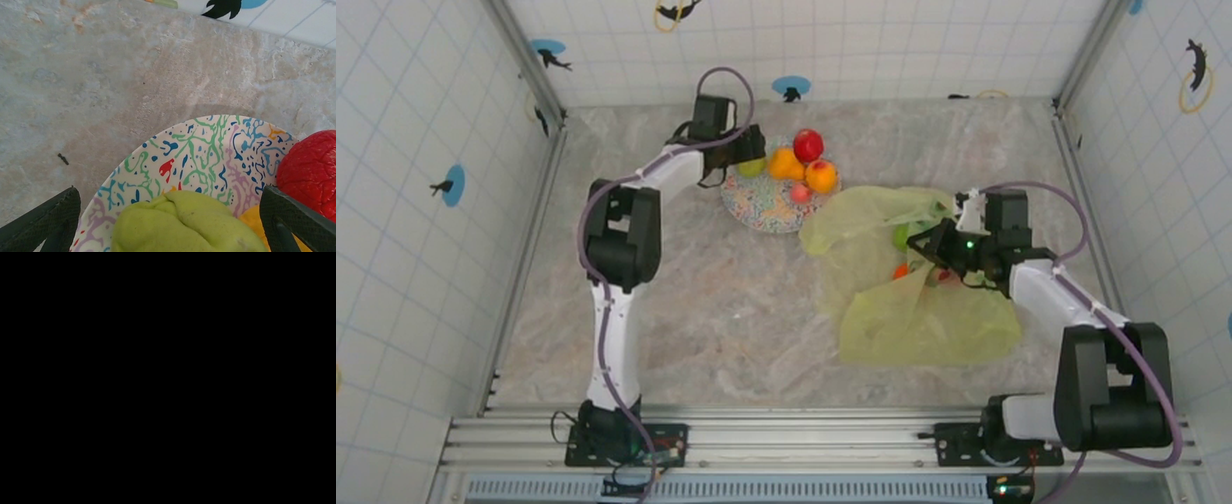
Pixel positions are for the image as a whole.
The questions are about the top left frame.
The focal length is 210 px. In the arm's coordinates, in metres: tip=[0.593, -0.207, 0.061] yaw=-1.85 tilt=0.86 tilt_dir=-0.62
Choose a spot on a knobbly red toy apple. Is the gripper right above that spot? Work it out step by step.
Knobbly red toy apple: at (310, 174)
Going straight down, the gripper lands at: (151, 197)
Error right in the image ≈ 0.100 m
Error up in the image ≈ 0.012 m
Image right, in the arm's axes = (cos(yaw), sin(yaw)) = (cos(-1.85), sin(-1.85)) = (-0.276, -0.961)
Image up, in the arm's axes = (-sin(yaw), cos(yaw)) = (0.961, -0.276)
Move = error right · image right + error up · image up = 0.100 · (-0.276, -0.961) + 0.012 · (0.961, -0.276) = (-0.016, -0.099) m
New position = tip + move = (0.593, -0.207) + (-0.016, -0.099) = (0.577, -0.306) m
Length of the move = √((-0.016)² + (-0.099)²) = 0.100 m
Lined up (within 0.02 m)? 0.100 ≥ 0.02, so no
